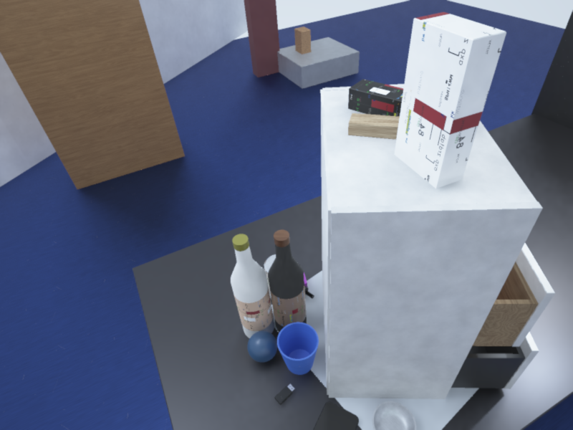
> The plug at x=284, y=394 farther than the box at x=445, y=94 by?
38.5 centimeters
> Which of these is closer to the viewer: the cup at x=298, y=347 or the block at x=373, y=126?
The block
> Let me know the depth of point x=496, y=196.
43.7 centimeters
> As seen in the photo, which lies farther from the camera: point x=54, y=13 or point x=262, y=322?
Point x=54, y=13
